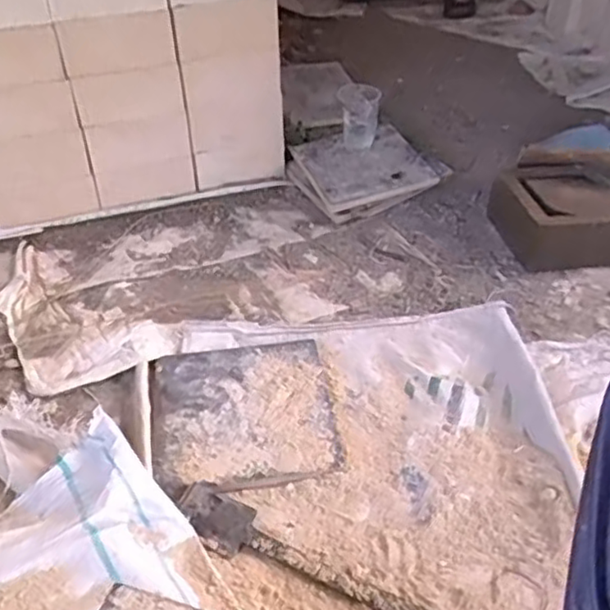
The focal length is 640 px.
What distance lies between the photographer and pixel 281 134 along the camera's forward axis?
132.7 centimetres

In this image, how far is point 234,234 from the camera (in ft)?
4.17

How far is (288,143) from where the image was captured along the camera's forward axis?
4.499ft

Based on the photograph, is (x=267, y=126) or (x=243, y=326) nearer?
(x=243, y=326)

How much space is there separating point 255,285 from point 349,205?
273 millimetres

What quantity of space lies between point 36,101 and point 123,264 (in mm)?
315

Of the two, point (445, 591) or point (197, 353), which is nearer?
point (445, 591)

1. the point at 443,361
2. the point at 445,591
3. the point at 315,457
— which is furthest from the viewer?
the point at 443,361

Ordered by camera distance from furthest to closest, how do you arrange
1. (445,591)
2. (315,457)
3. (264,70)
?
(264,70) → (315,457) → (445,591)

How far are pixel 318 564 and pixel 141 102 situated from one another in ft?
2.82

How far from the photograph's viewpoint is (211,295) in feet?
3.67

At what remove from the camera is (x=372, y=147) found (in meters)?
1.33

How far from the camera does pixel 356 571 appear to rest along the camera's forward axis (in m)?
0.74

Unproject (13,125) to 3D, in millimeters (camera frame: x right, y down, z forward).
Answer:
(-510, -314, 1129)

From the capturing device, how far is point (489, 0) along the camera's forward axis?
6.611 ft

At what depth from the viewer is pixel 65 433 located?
85.1 centimetres

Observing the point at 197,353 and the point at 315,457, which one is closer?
the point at 315,457

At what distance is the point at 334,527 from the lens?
2.575 feet

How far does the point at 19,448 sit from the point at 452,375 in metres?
0.62

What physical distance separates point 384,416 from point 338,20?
4.824ft

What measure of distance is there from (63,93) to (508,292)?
2.778 ft

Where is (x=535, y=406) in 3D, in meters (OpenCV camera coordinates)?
(0.321, 0.141, 0.897)

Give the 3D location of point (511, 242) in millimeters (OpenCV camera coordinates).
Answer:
(375, -114, 1174)
